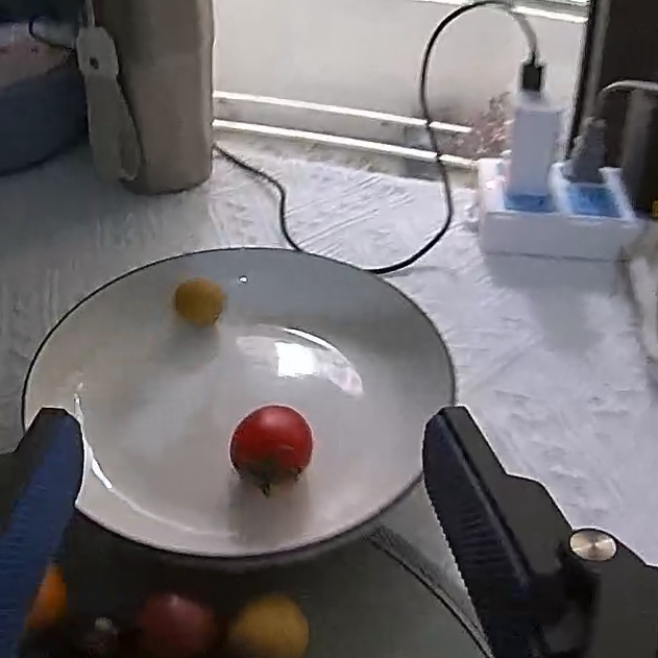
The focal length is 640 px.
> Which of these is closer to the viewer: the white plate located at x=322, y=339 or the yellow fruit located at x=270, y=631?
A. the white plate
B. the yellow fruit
B.
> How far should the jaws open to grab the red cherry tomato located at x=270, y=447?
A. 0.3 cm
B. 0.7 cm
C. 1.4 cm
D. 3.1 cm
D.
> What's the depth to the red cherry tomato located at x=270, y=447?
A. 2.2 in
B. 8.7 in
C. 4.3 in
B.
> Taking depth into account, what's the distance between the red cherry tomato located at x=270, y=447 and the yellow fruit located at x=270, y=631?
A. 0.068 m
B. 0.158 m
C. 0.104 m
A.
